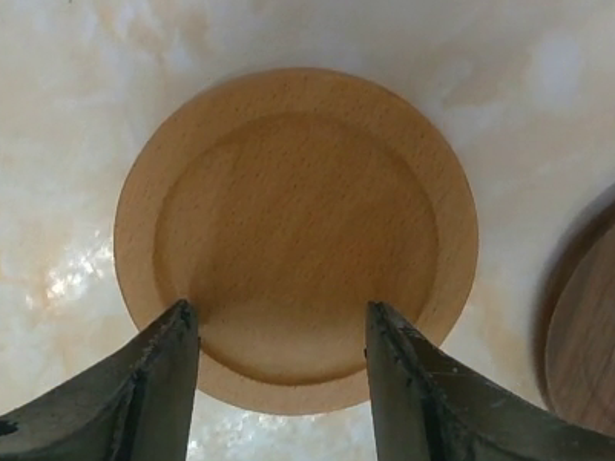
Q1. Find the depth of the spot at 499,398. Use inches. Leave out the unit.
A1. 3.5

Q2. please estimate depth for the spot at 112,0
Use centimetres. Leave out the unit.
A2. 13.6

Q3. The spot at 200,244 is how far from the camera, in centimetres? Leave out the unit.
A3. 14.8

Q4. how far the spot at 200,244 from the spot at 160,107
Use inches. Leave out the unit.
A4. 1.4

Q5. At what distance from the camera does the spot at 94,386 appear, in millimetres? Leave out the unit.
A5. 91

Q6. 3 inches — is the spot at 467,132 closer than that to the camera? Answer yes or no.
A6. No

